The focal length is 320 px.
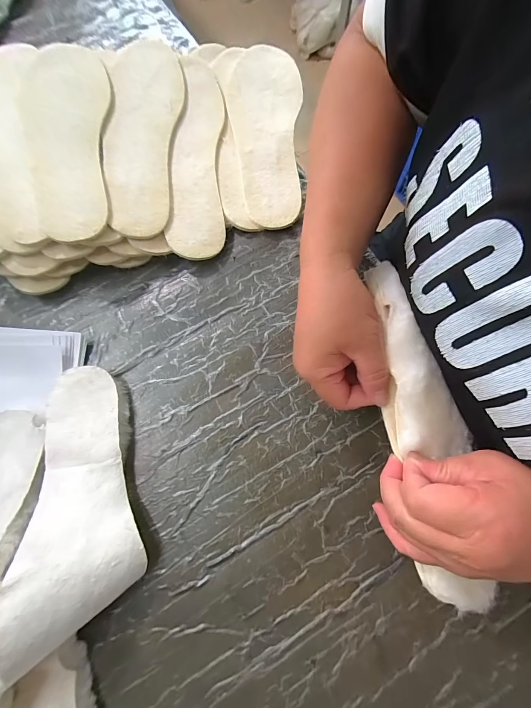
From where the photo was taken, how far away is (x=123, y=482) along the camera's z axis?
285 mm

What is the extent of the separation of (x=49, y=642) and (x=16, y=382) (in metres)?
0.219

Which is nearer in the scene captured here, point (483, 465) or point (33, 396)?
point (483, 465)

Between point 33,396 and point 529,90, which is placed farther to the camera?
point 33,396

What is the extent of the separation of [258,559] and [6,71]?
0.572 metres

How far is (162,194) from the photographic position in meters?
0.337

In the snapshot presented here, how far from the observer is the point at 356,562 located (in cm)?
27.1

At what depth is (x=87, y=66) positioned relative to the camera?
360mm

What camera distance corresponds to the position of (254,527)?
28.2cm

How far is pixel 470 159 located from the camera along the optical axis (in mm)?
186

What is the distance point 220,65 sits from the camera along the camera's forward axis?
401 millimetres

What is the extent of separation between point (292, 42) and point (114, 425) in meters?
2.085

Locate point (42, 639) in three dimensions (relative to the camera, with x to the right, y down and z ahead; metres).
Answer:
(-0.154, 0.196, 0.218)

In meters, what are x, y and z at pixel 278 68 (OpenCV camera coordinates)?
(0.017, -0.367, 0.405)

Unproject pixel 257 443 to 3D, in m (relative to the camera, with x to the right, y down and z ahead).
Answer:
(-0.008, 0.086, 0.302)

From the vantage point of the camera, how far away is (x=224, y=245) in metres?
0.347

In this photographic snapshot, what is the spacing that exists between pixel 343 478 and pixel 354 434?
0.041 metres

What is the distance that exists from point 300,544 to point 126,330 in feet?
0.883

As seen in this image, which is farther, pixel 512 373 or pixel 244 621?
pixel 244 621

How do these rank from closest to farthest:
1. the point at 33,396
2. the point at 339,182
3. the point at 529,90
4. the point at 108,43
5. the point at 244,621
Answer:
the point at 529,90
the point at 339,182
the point at 244,621
the point at 33,396
the point at 108,43

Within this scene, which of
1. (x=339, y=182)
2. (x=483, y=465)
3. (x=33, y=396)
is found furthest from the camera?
(x=33, y=396)

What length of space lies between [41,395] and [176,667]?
0.265 meters

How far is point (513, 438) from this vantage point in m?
0.193
